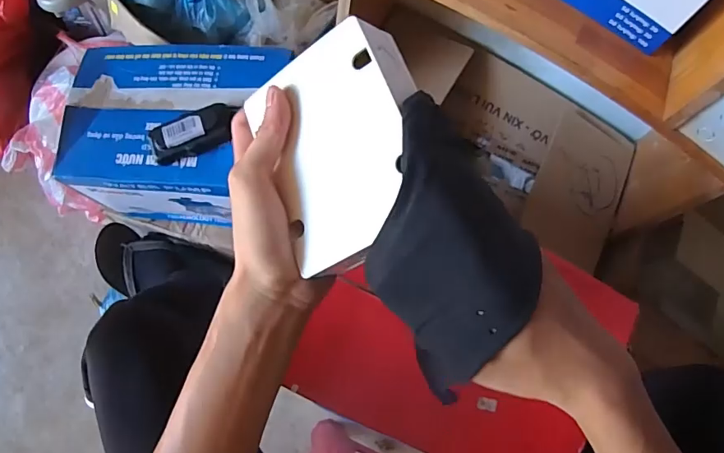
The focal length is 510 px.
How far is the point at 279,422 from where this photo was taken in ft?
3.235

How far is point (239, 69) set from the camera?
2.077ft

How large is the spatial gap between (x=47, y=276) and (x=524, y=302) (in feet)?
3.734

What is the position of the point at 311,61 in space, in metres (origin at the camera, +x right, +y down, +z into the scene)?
(-0.032, -0.106, 0.311)

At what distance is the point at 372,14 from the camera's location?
30.12 inches

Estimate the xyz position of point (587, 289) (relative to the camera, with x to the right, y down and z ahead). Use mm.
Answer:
(232, 63, 481)

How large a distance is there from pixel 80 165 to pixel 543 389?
61.3cm

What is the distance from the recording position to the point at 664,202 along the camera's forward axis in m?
0.598

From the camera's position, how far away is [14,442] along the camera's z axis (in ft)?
2.947

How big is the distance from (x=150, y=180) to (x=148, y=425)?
36.5 cm

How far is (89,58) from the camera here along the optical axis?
24.61 inches

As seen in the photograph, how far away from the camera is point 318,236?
1.008 feet

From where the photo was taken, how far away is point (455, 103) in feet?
2.625

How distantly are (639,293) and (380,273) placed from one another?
552mm

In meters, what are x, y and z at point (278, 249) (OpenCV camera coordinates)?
(-0.051, 0.013, 0.306)

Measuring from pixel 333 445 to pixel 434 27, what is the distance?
2.367ft

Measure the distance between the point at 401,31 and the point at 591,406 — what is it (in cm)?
68.5

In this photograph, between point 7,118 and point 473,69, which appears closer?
point 473,69

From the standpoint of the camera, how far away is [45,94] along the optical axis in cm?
85.2
